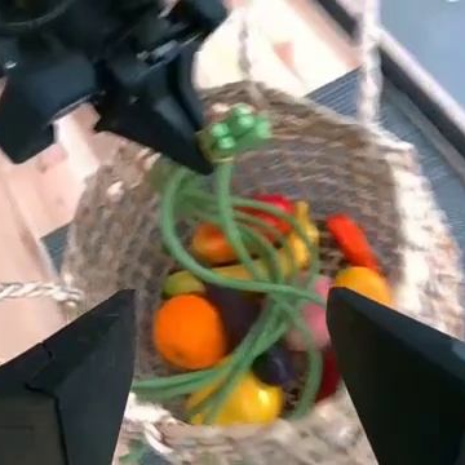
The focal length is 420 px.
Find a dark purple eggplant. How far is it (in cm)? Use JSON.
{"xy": [235, 304], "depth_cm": 40.5}
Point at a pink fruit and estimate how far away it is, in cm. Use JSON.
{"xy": [313, 310], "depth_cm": 39.4}
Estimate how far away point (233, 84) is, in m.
0.34
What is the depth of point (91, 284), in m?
0.35
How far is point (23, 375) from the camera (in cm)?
6.2
